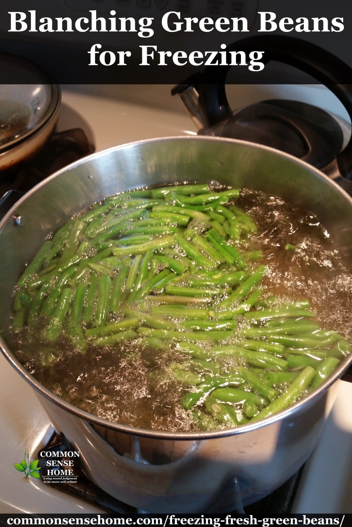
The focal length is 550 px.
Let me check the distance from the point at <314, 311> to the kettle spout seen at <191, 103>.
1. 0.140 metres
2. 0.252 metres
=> 2. 0.252 metres
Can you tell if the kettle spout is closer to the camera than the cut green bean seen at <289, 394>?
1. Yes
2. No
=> 2. No
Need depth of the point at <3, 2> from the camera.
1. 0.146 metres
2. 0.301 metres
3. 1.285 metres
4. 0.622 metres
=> 4. 0.622 metres
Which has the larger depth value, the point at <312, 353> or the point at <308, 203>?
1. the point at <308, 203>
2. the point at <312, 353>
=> 1. the point at <308, 203>
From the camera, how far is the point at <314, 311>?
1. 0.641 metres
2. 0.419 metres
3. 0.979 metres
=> 2. 0.419 metres
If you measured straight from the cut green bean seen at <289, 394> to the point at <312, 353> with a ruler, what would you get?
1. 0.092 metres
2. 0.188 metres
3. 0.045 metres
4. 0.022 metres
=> 3. 0.045 metres
